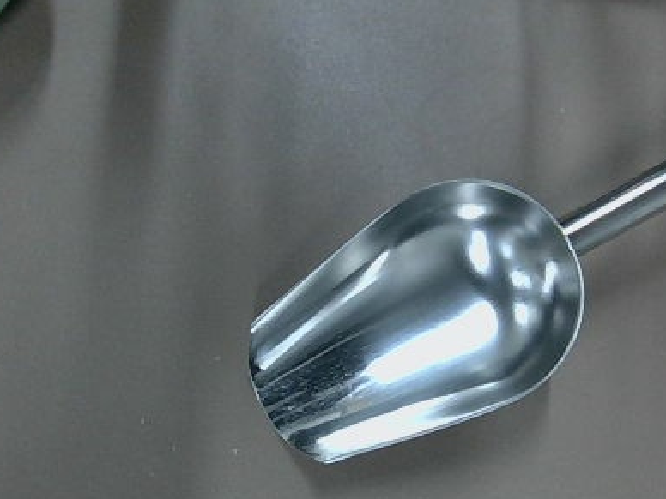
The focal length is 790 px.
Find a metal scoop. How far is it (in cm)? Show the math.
Pixel: (419, 326)
Opposite edges: (482, 181), (551, 374)
Size in pixels = √((551 - 482)² + (374 - 181)²) = 205 px
Physical size ≈ 8.6 cm
Depth = focal length · physical size / size in pixels = 790 · 8.6 / 205 = 33.1 cm
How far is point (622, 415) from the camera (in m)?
0.367
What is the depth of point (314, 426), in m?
0.349
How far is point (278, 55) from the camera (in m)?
0.377
